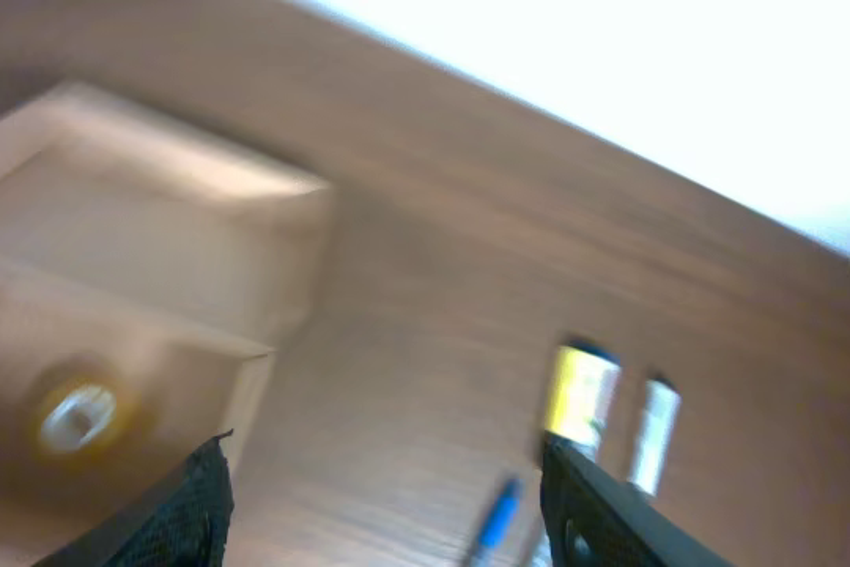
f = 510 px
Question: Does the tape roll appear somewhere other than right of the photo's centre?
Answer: yes

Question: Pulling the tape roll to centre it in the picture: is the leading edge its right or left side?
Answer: right

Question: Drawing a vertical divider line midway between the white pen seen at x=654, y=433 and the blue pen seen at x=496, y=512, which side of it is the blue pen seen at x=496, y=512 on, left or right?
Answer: left

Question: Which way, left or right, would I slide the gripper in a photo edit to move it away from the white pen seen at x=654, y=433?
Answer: left

